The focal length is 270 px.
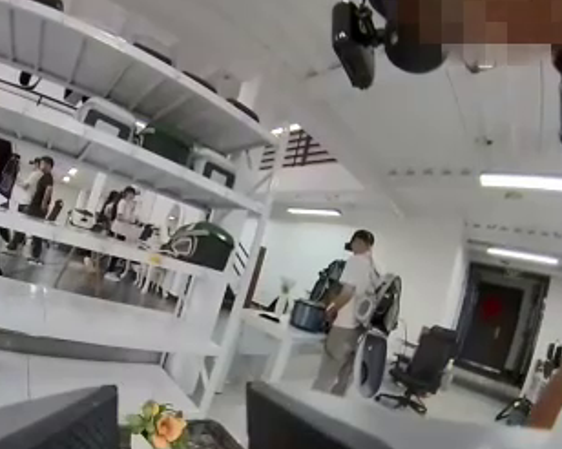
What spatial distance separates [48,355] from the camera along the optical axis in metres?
1.14

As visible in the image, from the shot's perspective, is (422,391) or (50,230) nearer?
(50,230)

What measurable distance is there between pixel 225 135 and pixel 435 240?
4.16 metres

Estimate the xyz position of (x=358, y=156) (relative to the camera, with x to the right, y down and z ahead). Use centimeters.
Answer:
(95.3, -82.2, 347.3)

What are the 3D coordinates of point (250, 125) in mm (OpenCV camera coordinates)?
(-146, -548, 1500)

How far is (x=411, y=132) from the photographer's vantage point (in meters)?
3.00

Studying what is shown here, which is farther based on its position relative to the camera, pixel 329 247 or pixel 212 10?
pixel 329 247

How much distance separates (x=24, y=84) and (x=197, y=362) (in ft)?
7.10

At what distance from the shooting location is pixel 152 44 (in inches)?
47.70

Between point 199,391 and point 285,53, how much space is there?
2860mm

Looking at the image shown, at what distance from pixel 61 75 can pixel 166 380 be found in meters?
2.04

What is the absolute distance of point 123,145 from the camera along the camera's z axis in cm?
95.7

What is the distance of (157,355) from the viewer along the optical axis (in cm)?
171.1

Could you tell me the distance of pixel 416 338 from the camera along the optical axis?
4.18 meters

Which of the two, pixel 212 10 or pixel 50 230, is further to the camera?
pixel 212 10

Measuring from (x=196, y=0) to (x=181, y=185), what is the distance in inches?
59.46

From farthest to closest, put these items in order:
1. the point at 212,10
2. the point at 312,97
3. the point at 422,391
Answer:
1. the point at 422,391
2. the point at 312,97
3. the point at 212,10

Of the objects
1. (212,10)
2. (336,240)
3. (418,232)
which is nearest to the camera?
(212,10)

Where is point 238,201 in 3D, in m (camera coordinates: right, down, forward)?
(-0.219, -0.122, 1.446)

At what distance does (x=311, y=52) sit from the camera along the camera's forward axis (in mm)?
2203

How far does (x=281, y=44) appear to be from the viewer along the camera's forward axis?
216.3cm

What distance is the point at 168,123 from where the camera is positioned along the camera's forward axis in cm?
163.8

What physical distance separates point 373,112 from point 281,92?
3.350 feet
